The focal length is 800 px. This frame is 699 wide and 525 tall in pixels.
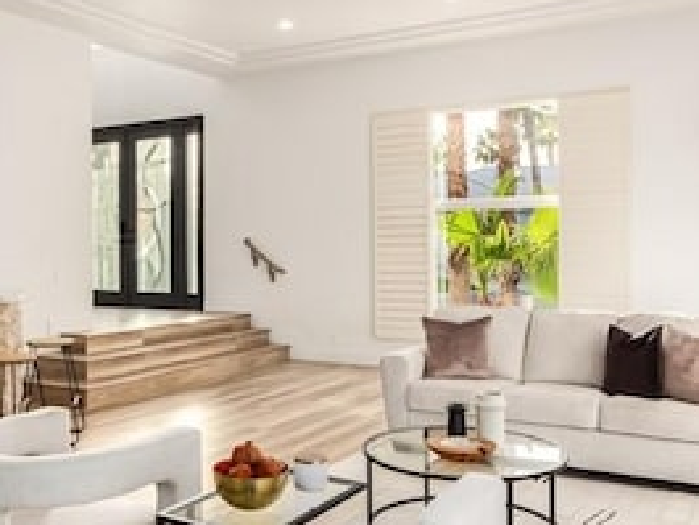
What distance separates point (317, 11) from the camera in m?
6.81

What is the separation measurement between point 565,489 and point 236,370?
405 cm

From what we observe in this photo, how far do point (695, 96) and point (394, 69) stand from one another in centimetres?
274

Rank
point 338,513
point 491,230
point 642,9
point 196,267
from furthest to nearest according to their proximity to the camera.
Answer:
1. point 196,267
2. point 491,230
3. point 642,9
4. point 338,513

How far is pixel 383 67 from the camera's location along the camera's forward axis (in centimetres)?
800

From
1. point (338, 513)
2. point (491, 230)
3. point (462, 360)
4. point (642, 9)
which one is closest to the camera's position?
point (338, 513)

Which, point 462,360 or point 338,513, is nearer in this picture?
point 338,513

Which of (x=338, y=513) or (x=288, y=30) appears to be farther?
(x=288, y=30)

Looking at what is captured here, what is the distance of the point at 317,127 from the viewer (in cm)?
837

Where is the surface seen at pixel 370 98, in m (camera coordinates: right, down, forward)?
(0.20, -1.66, 8.08)

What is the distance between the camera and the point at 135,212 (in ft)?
32.4

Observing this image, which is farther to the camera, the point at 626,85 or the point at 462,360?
the point at 626,85

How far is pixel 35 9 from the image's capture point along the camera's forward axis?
6.26 metres

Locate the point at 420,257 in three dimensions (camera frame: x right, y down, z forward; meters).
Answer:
(0.67, -0.06, 7.83)

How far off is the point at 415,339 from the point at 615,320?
3.15 meters

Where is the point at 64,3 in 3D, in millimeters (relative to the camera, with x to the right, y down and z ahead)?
(-2299, -2085, 6246)

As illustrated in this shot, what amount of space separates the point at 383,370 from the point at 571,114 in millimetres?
3395

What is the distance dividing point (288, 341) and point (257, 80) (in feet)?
9.42

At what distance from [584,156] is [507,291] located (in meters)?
1.43

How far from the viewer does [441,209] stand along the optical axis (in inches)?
310

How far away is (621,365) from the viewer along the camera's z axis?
4.50m

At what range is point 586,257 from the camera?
7.06m

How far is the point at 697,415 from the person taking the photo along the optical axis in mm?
4164
